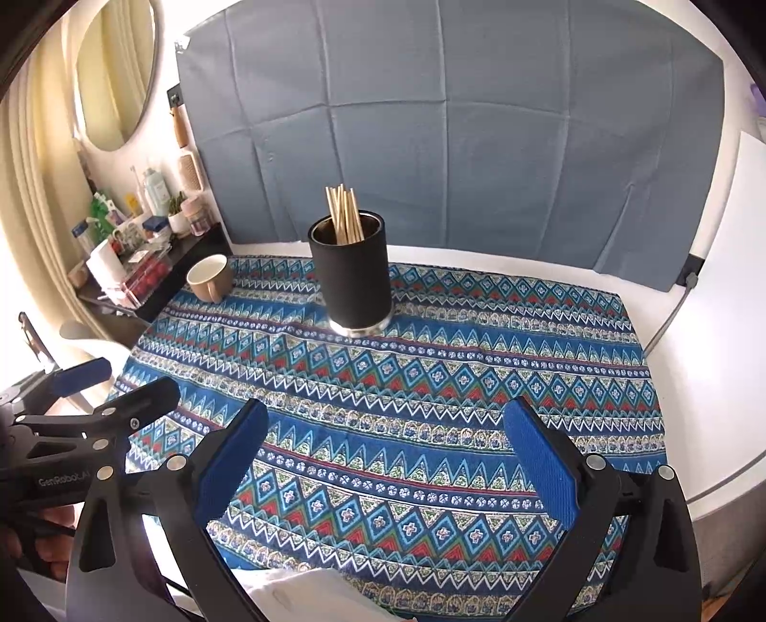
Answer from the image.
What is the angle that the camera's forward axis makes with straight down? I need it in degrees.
45

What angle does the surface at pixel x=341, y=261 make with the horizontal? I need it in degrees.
90

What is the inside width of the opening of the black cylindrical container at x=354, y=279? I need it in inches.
3.6

